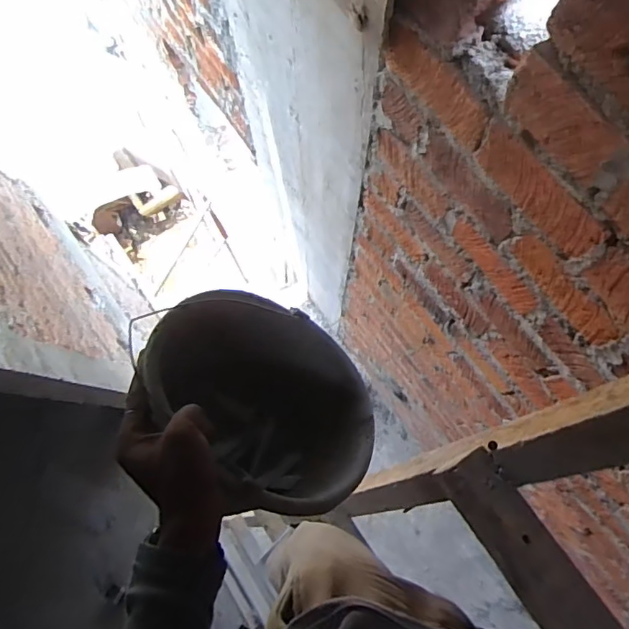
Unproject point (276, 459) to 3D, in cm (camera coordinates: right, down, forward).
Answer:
(-4.6, 17.5, 64.6)

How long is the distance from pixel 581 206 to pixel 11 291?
1994mm

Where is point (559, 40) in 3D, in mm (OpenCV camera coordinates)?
(246, -274, 510)

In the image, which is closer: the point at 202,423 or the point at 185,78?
the point at 202,423

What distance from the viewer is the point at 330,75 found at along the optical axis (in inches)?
39.21

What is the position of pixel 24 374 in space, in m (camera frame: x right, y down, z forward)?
(-0.915, 0.189, 1.695)

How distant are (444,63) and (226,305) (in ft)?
1.422

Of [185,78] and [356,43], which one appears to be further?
[185,78]

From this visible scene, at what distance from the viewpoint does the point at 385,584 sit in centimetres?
61.0

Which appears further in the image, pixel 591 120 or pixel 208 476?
pixel 591 120

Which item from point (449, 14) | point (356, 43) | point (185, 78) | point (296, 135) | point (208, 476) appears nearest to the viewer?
point (208, 476)

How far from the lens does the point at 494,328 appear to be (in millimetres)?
1084

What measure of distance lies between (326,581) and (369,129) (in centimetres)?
77.1

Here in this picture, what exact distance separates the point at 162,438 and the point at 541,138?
52.7cm

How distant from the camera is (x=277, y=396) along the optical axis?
0.638 meters

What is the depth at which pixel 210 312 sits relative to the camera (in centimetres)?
56.8

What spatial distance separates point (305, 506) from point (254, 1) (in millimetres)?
1030

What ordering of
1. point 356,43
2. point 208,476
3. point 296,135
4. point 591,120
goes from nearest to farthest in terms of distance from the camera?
point 208,476, point 591,120, point 356,43, point 296,135

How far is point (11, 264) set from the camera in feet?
7.265

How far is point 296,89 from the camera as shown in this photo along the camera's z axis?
47.66 inches

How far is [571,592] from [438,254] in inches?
28.26

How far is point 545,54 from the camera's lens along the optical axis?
53.3 cm

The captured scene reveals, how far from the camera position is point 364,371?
2.757 meters
